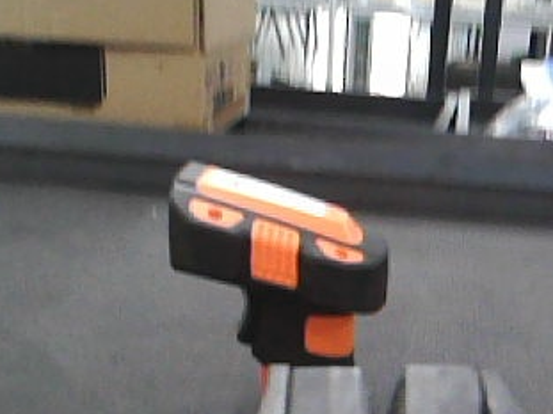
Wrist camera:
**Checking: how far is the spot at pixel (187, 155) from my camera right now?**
The spot at pixel (187, 155) sits about 0.996 m away.

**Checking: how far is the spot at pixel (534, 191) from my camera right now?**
The spot at pixel (534, 191) sits about 0.914 m away.

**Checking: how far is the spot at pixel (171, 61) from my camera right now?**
The spot at pixel (171, 61) sits about 1.010 m away.

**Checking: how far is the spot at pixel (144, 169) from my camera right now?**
The spot at pixel (144, 169) sits about 1.012 m away.

